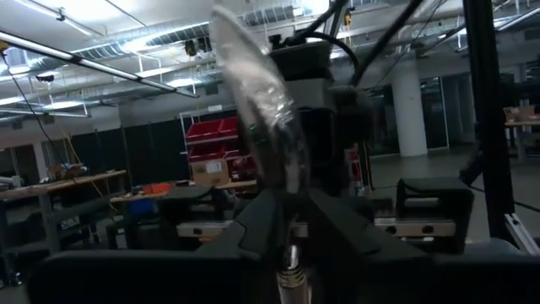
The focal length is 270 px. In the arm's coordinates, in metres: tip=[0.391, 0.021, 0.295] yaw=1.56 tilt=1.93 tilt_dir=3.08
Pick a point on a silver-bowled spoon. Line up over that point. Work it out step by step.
Silver-bowled spoon: pixel (261, 110)
Where the gripper would land: (296, 202)
Error right in the picture ≈ -0.009 m
Error up in the picture ≈ -0.011 m (measured in the arm's xy plane; from this camera angle, the point appears above the landing spot)
Picture right, in the arm's axes = (cos(yaw), sin(yaw)) = (cos(1.56), sin(1.56)) = (0.011, 1.000)
Picture up, in the arm's axes = (-sin(yaw), cos(yaw)) = (-1.000, 0.011)
Move = error right × picture right + error up × picture up = -0.009 × (0.011, 1.000) + (-0.011) × (-1.000, 0.011) = (0.011, -0.009) m
New position = tip + move = (0.391, 0.021) + (0.011, -0.009) = (0.402, 0.012) m
Length of the move = √(0.011² + (-0.009)²) = 0.014 m
Lined up to begin with (within 0.02 m)? 0.014 < 0.02, so yes
